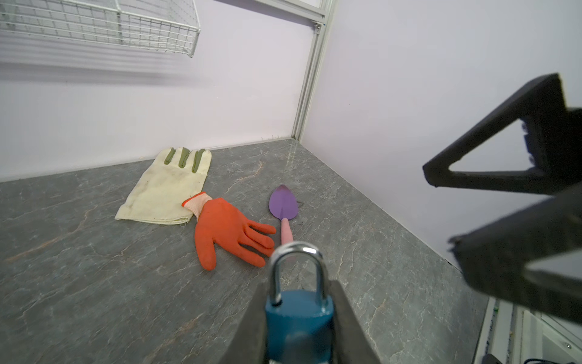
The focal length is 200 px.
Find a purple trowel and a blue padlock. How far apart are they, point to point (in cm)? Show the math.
Purple trowel: pixel (283, 207), depth ≈ 49.4 cm
Blue padlock: pixel (300, 311), depth ≈ 7.2 cm
Difference in the image plane ≈ 3.5 cm
Depth difference = 49.4 - 7.2 = 42.2 cm
Straight-line distance = √(difference in the image plane² + depth difference²) = √(3.5² + 42.2²) = 42.3 cm
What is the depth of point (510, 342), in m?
0.38
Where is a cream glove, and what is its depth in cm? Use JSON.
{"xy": [172, 180], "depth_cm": 47.2}
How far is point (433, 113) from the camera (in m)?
0.51
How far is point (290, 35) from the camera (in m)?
0.64
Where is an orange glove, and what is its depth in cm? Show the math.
Pixel: (223, 226)
Edge pixels: (205, 268), (237, 209)
Size in the image = √((237 - 205)² + (268 - 209)²) = 67 px
Actual size ≈ 12.2 cm
Distance = focal length · actual size / size in the image = 200 · 12.2 / 67 = 36.4 cm
